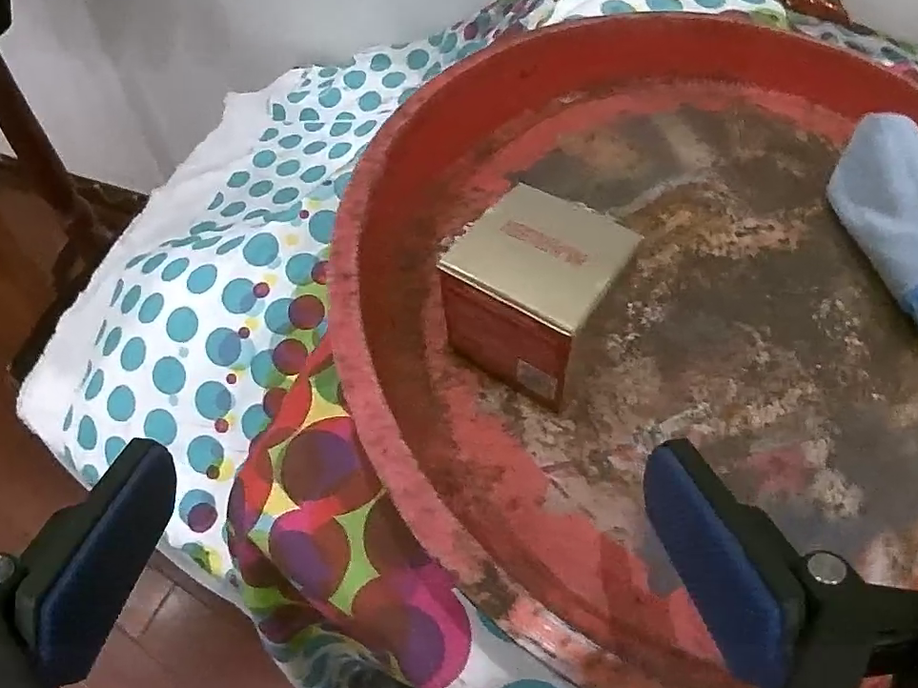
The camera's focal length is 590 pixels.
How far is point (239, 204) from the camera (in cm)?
51.0
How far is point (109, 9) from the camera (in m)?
0.779
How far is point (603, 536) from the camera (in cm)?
14.6
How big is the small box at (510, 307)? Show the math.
Actual size ≈ 5.7 cm
Endpoints: (482, 367), (564, 200)
Apparent size = sqrt((564 - 482)^2 + (367 - 200)^2) = 186 px
